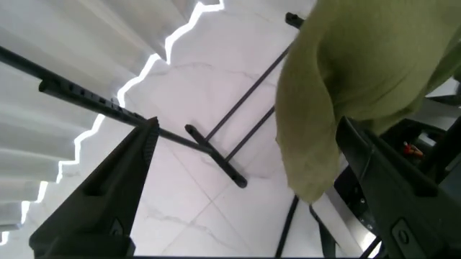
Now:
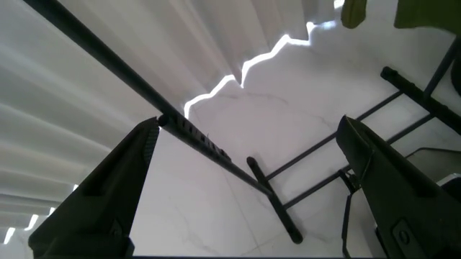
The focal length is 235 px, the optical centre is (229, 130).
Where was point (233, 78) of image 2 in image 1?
[158, 57]
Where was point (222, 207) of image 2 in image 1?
[174, 177]
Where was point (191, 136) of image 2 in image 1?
[84, 96]
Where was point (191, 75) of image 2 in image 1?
[112, 60]
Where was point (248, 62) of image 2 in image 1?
[170, 37]
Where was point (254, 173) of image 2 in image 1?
[194, 137]
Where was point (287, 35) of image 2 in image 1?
[200, 3]
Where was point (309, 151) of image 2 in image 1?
[238, 105]
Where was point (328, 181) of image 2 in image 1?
[259, 126]
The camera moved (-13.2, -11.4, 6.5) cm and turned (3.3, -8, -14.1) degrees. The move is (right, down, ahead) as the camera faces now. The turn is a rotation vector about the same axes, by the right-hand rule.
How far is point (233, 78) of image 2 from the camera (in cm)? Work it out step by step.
Same point in image 1: (158, 57)
Lens distortion: small
Corrected for the turn = (158, 57) rotated by (-3.3, 8, 14.1) degrees = (210, 63)
Shift in x = 210 - 233 = -23 px
Pixels from centre = 210 - 229 = -19 px
Depth = (focal length * move right - pixels from centre * move ahead) / shift = (235 * (-13.2) - (-19) * 6.5) / (-23) = (-3102 - (-123.5)) / (-23) = -2978.5 / (-23) = 129.5 cm
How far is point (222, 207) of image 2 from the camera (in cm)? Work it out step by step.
Same point in image 1: (174, 177)
Lens distortion: small
Corrected for the turn = (174, 177) rotated by (-3.3, 8, 14.1) degrees = (196, 179)
Shift in y = 179 - 207 = -28 px
Pixels from centre = 179 - 130 = 49 px
Depth = (focal length * move down - pixels from centre * move ahead) / shift = (235 * (-11.4) - 49 * 6.5) / (-28) = (-2679 - 318.5) / (-28) = -2997.5 / (-28) = 107.1 cm
